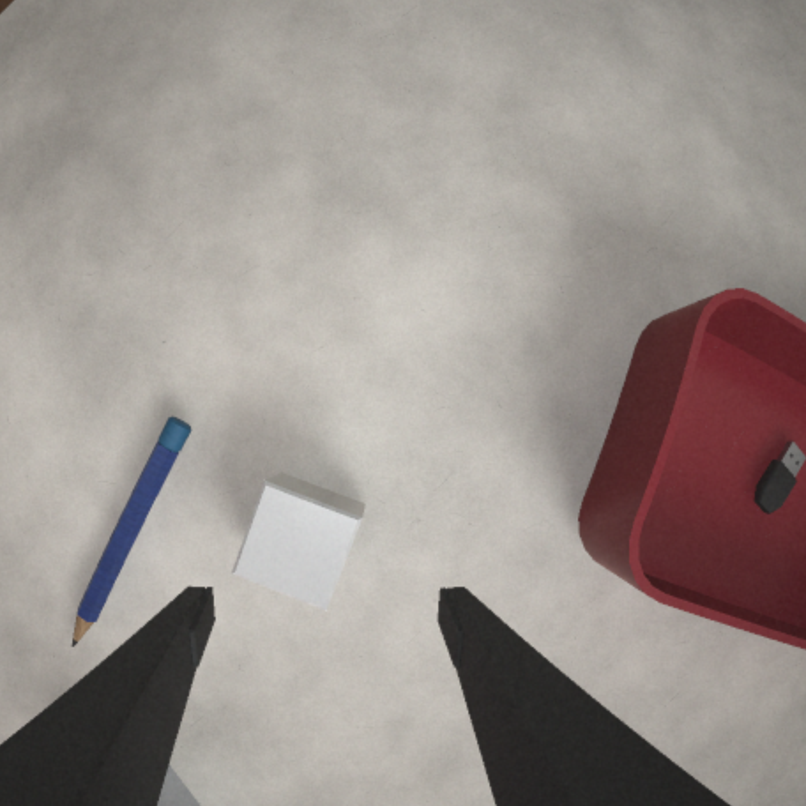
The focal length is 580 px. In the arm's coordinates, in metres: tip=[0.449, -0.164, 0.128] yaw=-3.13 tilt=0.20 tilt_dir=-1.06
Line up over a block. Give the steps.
Block: pixel (299, 539)
Going straight down, the gripper lands at: (337, 572)
Gap right in the image: about -0.013 m
Gap up in the image: about 0.010 m
Image right, in the arm's axes = (cos(yaw), sin(yaw)) = (cos(-3.13), sin(-3.13)) = (-1.000, -0.012)
Image up, in the arm's axes = (-sin(yaw), cos(yaw)) = (0.012, -1.000)
Move = gap right * image right + gap up * image up = -0.013 * (-1.000, -0.012) + 0.010 * (0.012, -1.000) = (0.013, -0.010) m
New position = tip + move = (0.449, -0.164) + (0.013, -0.010) = (0.462, -0.174) m
Length of the move = sqrt(0.013^2 + (-0.010)^2) = 0.016 m
Already lined up (within 0.02 m)? 0.016 < 0.02, so yes
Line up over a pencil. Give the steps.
Pencil: pixel (129, 524)
Going straight down, the gripper lands at: (337, 572)
Gap right in the image: about -0.086 m
Gap up in the image: about 0.008 m
Image right, in the arm's axes = (cos(yaw), sin(yaw)) = (cos(-3.13), sin(-3.13)) = (-1.000, -0.012)
Image up, in the arm's axes = (-sin(yaw), cos(yaw)) = (0.012, -1.000)
Move = gap right * image right + gap up * image up = -0.086 * (-1.000, -0.012) + 0.008 * (0.012, -1.000) = (0.086, -0.007) m
New position = tip + move = (0.449, -0.164) + (0.086, -0.007) = (0.535, -0.171) m
Length of the move = sqrt(0.086^2 + (-0.007)^2) = 0.086 m
Already lined up (within 0.02 m)? 0.086 >= 0.02, so no
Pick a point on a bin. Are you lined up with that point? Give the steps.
Bin: pixel (722, 462)
Going straight down, the gripper lands at: (337, 572)
Gap right in the image: about 0.162 m
Gap up in the image: about 0.032 m
Image right, in the arm's axes = (cos(yaw), sin(yaw)) = (cos(-3.13), sin(-3.13)) = (-1.000, -0.012)
Image up, in the arm's axes = (-sin(yaw), cos(yaw)) = (0.012, -1.000)
Move = gap right * image right + gap up * image up = 0.162 * (-1.000, -0.012) + 0.032 * (0.012, -1.000) = (-0.162, -0.034) m
New position = tip + move = (0.449, -0.164) + (-0.162, -0.034) = (0.287, -0.198) m
Length of the move = sqrt((-0.162)^2 + (-0.034)^2) = 0.166 m
Lined up (within 0.02 m)? 0.166 >= 0.02, so no
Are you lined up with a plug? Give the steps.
Plug: pixel (778, 478)
Going straight down, the gripper lands at: (337, 572)
Gap right in the image: about 0.189 m
Gap up in the image: about 0.025 m
Image right, in the arm's axes = (cos(yaw), sin(yaw)) = (cos(-3.13), sin(-3.13)) = (-1.000, -0.012)
Image up, in the arm's axes = (-sin(yaw), cos(yaw)) = (0.012, -1.000)
Move = gap right * image right + gap up * image up = 0.189 * (-1.000, -0.012) + 0.025 * (0.012, -1.000) = (-0.189, -0.027) m
New position = tip + move = (0.449, -0.164) + (-0.189, -0.027) = (0.260, -0.191) m
Length of the move = sqrt((-0.189)^2 + (-0.027)^2) = 0.191 m
Lined up (within 0.02 m)? 0.191 >= 0.02, so no
